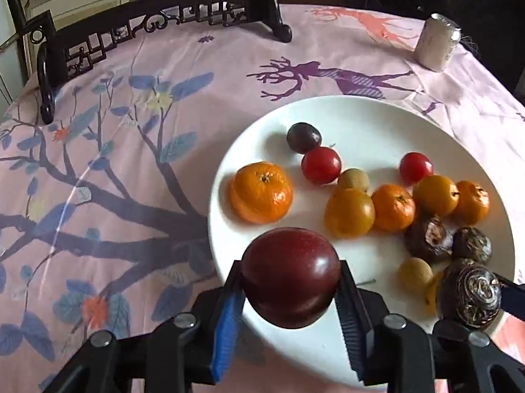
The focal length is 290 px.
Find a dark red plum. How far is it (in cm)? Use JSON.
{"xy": [289, 275], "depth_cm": 9.4}
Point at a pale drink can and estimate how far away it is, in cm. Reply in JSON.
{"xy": [437, 41], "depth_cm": 36.5}
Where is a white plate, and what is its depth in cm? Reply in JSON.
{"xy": [382, 116], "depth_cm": 27.3}
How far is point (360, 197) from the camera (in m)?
0.195
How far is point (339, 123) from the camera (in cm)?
26.9
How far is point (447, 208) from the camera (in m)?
0.205
